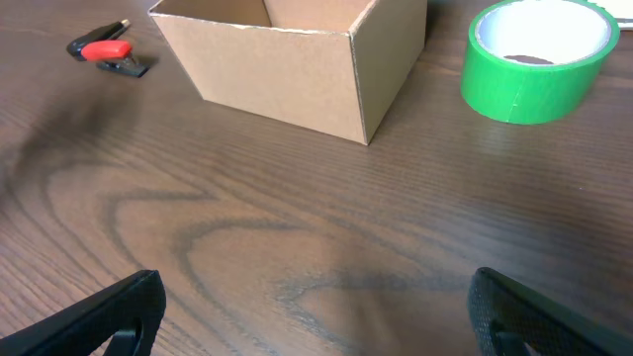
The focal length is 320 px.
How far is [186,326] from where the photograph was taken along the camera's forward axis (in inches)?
8.18

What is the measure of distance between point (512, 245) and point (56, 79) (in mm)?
576

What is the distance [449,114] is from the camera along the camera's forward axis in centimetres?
25.8

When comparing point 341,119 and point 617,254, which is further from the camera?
point 341,119

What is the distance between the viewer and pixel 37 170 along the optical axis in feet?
1.114

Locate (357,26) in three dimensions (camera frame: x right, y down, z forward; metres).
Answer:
(0.025, -0.087, 0.185)

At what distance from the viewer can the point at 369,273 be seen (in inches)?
7.92

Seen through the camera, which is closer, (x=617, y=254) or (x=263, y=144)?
(x=617, y=254)

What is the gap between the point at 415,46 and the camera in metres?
0.290

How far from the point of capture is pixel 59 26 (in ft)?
1.855

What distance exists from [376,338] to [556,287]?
0.336 feet

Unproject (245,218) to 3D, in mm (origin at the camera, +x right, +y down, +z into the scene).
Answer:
(-52, 32, 245)

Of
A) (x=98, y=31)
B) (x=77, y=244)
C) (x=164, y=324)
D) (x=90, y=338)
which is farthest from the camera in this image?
(x=98, y=31)

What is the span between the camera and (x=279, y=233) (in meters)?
0.231

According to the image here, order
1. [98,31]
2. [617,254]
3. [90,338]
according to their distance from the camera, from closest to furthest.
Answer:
[90,338], [617,254], [98,31]

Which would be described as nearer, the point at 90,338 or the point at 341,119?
the point at 90,338

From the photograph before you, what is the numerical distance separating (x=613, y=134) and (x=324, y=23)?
274mm

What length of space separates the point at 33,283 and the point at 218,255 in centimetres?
16.1

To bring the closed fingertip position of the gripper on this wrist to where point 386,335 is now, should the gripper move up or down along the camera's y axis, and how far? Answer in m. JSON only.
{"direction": "down", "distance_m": 0.055}

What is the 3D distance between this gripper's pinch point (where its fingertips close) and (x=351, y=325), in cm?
10.8

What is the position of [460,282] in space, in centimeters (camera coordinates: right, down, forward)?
(8.6, 6.2, 18.6)

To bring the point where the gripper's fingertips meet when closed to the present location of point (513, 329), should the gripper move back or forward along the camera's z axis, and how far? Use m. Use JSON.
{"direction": "back", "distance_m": 0.020}

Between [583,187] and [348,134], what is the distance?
0.521 ft

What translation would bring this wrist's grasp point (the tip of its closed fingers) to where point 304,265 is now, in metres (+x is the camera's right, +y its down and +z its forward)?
(-0.006, 0.024, 0.119)

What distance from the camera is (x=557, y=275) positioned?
0.177m

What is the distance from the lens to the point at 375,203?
228 millimetres

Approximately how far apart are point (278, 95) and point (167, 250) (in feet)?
0.498
